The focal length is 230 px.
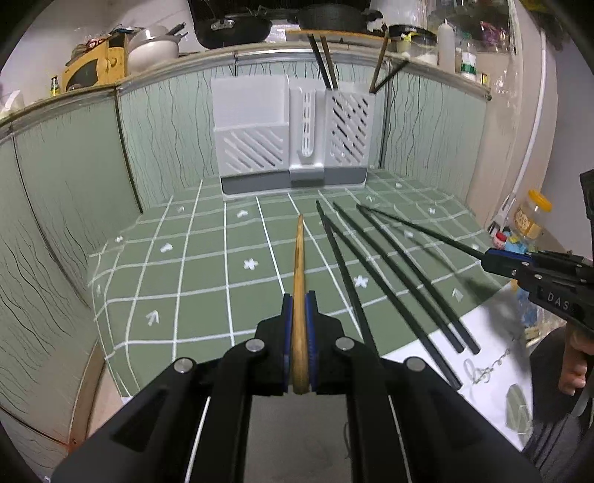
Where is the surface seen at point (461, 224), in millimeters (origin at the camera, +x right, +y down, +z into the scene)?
(259, -33, 290)

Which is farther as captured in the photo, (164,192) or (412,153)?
(164,192)

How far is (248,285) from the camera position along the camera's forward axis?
0.661 ft

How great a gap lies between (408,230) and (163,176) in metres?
0.78

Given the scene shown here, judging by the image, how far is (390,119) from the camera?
0.58 metres

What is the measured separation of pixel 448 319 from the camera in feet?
0.55

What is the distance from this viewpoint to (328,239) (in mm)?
254

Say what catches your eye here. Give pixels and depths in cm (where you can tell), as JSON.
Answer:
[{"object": "green checked tablecloth", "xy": [201, 282], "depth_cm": 20.2}, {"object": "wooden chopstick", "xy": [299, 256]}]

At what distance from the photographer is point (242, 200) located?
1.069ft

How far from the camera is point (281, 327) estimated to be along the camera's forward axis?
0.292ft

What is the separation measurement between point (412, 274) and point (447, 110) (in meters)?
0.70

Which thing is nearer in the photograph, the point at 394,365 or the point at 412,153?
the point at 394,365

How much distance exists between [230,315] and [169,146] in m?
0.69

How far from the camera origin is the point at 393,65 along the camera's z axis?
0.47m

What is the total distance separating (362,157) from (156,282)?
0.34 metres

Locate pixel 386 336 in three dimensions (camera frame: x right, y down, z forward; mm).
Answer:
(71, 71, 160)

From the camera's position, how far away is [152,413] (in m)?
0.04

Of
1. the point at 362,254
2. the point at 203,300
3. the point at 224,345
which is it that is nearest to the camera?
the point at 224,345
